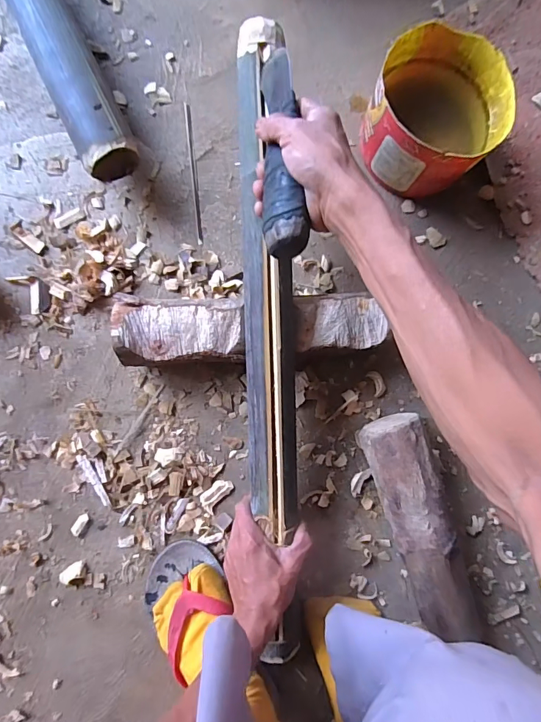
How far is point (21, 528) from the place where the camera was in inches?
19.32

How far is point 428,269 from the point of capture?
0.287 meters

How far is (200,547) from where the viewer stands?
495mm

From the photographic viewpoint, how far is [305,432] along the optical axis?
1.729 ft

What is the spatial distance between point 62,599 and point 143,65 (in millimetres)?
644

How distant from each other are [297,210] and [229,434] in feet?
0.929

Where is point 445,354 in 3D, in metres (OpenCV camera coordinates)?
(0.113, -0.003, 0.275)

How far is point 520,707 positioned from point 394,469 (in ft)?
0.999

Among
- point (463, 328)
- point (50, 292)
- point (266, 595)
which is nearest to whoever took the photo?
point (463, 328)

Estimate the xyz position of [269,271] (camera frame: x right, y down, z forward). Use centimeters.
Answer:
(0.0, -8.8, 43.3)

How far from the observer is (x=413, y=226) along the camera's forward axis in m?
0.563

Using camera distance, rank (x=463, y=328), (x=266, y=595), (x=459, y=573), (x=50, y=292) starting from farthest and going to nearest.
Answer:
(x=50, y=292) > (x=459, y=573) > (x=266, y=595) > (x=463, y=328)

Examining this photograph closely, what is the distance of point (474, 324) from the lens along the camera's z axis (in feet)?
0.894

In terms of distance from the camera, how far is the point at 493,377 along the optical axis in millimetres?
258

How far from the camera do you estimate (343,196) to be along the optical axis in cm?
31.1

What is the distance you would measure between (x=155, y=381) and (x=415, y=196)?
398mm

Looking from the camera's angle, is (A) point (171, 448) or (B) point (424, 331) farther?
(A) point (171, 448)

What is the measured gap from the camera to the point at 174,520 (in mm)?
504

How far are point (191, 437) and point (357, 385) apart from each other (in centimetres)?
21.4

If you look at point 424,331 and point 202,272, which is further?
point 202,272

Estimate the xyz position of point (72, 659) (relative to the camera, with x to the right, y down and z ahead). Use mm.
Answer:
(-228, 344, 479)

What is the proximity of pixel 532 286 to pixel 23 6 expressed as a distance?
66.1 cm

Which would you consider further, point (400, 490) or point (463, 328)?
point (400, 490)
